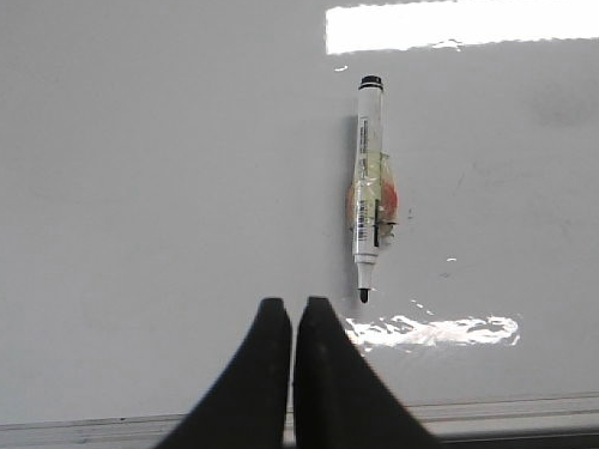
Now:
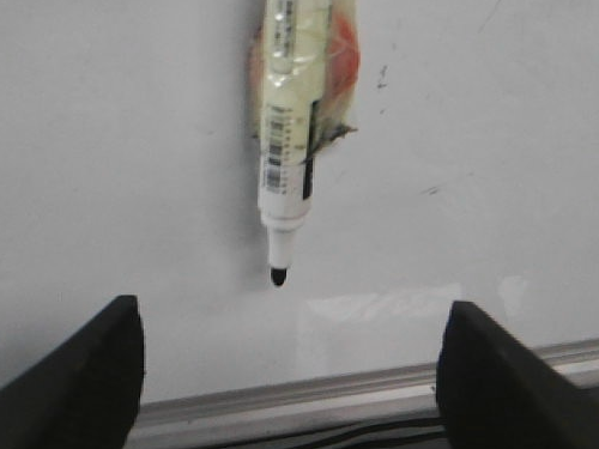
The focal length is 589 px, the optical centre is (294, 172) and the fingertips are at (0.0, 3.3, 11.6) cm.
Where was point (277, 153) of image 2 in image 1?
[361, 221]
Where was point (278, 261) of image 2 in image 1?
[363, 284]
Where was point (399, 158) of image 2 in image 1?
[424, 251]
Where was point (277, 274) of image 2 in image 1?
[363, 293]
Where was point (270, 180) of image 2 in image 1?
[359, 234]
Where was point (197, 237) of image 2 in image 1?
[320, 284]
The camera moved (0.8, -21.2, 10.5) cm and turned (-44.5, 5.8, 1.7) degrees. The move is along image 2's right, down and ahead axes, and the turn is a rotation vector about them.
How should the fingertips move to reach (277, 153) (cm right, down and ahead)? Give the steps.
In image 1: (361, 221)
Lens distortion: small
Without the rotation = (361, 221) rotated by (44.5, -5.8, -1.7) degrees = (302, -318)
Parallax in y = -318 − 153 = -471 px
Pixels from centre = -318 − 172 = -490 px
Depth = (focal length × move down − pixels from centre × move ahead) ÷ parallax = (589 × (-21.2) − (-490) × 10.5) ÷ (-471) = (-12486.8 − (-5145)) ÷ (-471) = -7341.8 ÷ (-471) = 15.6 cm
Right of the camera = (x − centre x) × depth ÷ focal length = (277 − 294) × 15.6 ÷ 589 = -0.5 cm
Down from the camera = (y − centre y) × depth ÷ focal length = (153 − 172) × 15.6 ÷ 589 = -0.5 cm
From the fingertips = (right, down, depth) − fingertips = (-0.5, -0.5, 15.6) − (0.0, 3.3, 11.6) = (-0.5, -3.8, 4.0) cm
Between the fingers? no
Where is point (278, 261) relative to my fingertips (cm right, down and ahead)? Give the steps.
In image 1: (363, 284)
Lens distortion: small
Without the rotation = (363, 284) rotated by (44.5, -5.8, -1.7) degrees = (303, -222)
Parallax in y = -222 − 261 = -483 px
Pixels from centre = -222 − 172 = -394 px
Depth = (focal length × move down − pixels from centre × move ahead) ÷ parallax = (589 × (-21.2) − (-394) × 10.5) ÷ (-483) = (-12486.8 − (-4137)) ÷ (-483) = -8349.8 ÷ (-483) = 17.3 cm
Right of the camera = (x − centre x) × depth ÷ focal length = (278 − 294) × 17.3 ÷ 589 = -0.5 cm
Down from the camera = (y − centre y) × depth ÷ focal length = (261 − 172) × 17.3 ÷ 589 = 2.6 cm
From the fingertips = (right, down, depth) − fingertips = (-0.5, 2.6, 17.3) − (0.0, 3.3, 11.6) = (-0.5, -0.7, 5.7) cm
Between the fingers? no
